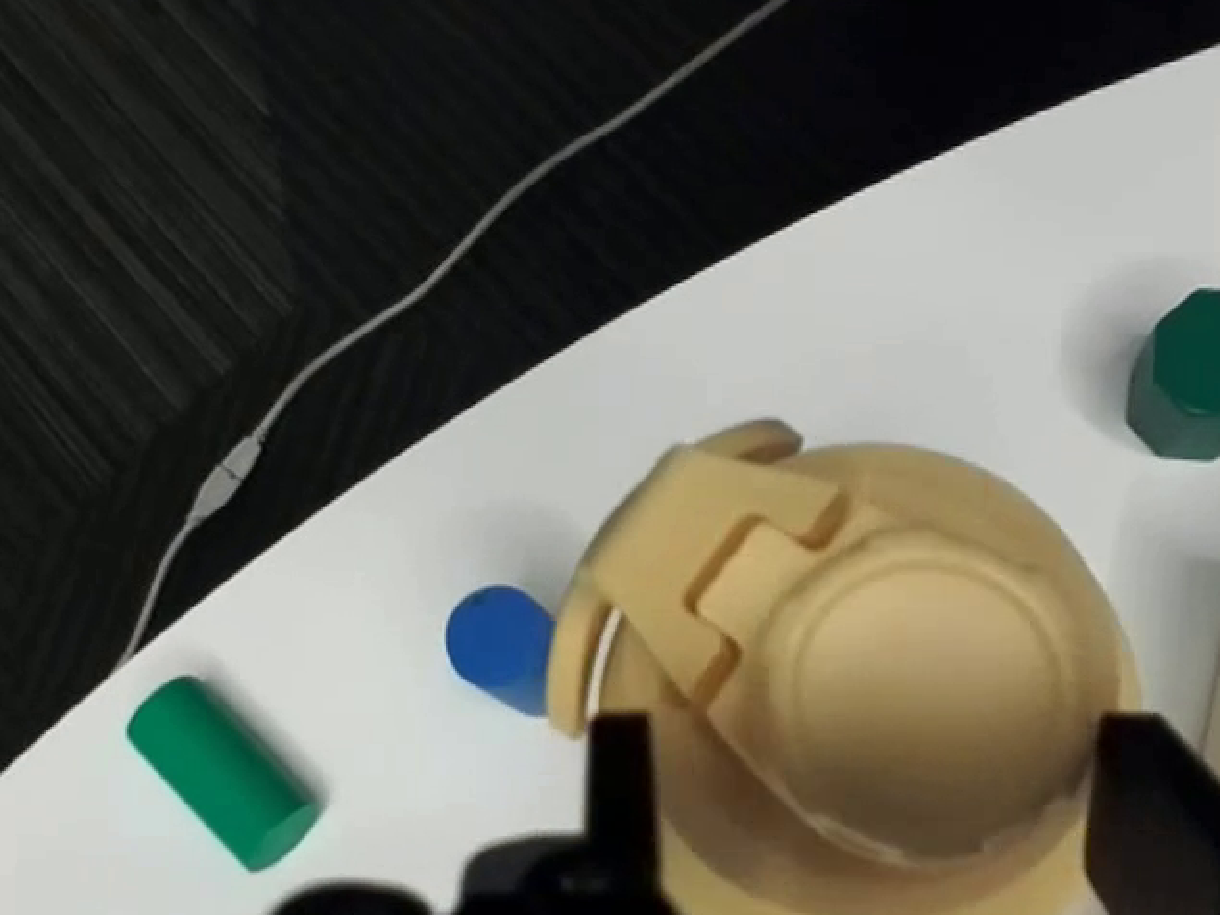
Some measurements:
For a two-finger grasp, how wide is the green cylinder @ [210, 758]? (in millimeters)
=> Approximately 27 mm.
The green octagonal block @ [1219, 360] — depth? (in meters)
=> 0.383 m.
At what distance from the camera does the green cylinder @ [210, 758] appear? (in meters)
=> Depth: 0.415 m.
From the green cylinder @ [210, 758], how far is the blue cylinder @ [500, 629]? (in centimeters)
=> Around 10.3 cm.
